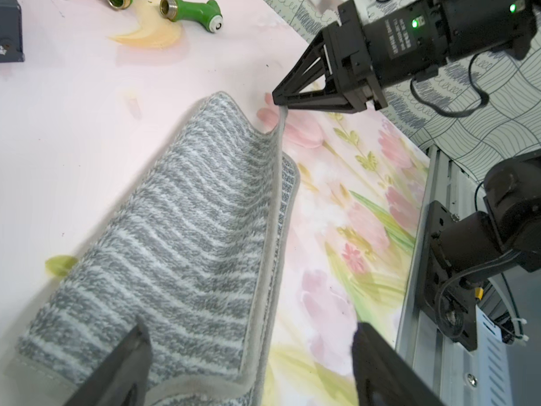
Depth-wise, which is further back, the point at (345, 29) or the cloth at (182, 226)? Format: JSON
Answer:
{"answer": "point at (345, 29)"}
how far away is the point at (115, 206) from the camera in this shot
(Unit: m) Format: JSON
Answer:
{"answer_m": 0.196}
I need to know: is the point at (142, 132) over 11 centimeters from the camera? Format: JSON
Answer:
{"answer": true}
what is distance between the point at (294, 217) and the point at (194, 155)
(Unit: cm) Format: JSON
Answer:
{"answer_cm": 10.6}
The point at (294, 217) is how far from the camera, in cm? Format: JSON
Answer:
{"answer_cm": 28.4}
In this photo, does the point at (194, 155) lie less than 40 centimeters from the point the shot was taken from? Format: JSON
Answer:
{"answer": true}
